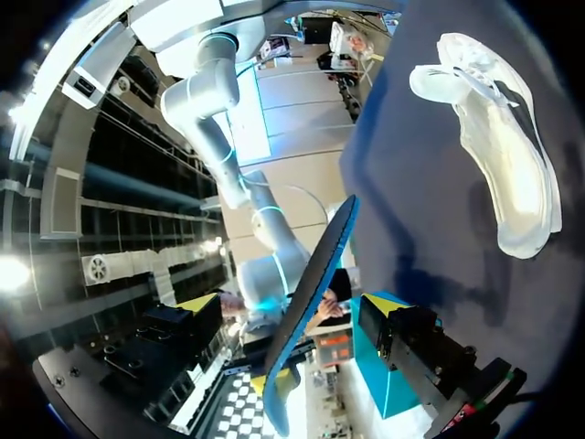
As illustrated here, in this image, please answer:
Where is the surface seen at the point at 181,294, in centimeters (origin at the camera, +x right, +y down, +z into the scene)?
(-326.8, 208.8, 485.1)

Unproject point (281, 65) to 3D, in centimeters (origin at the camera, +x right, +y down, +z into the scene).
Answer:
(-13.8, -247.5, 226.7)

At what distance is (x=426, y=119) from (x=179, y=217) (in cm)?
602.0

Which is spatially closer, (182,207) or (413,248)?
(413,248)

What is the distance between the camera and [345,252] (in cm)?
162.1

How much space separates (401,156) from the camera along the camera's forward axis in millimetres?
408

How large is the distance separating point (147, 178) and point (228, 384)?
7746mm

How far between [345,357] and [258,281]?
4.396 metres

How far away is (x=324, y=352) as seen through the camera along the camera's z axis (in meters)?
3.486

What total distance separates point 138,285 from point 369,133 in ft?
17.536

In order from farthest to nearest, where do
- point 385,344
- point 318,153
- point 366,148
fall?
point 318,153, point 366,148, point 385,344

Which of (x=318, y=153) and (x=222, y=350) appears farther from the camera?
(x=222, y=350)

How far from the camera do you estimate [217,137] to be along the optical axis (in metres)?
0.431

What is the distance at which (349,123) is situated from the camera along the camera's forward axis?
2.223 metres

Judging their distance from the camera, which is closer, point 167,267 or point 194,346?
point 194,346

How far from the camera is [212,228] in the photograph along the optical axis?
21.468 ft

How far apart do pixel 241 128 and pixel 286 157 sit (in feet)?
2.065

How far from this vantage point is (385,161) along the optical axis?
502 mm

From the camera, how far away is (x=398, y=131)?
0.389 m

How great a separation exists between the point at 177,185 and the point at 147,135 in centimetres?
183.0

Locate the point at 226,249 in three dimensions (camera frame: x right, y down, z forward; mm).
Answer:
(-2305, 895, 6610)

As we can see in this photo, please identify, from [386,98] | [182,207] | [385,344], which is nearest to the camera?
[385,344]

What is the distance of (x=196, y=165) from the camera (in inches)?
230.00
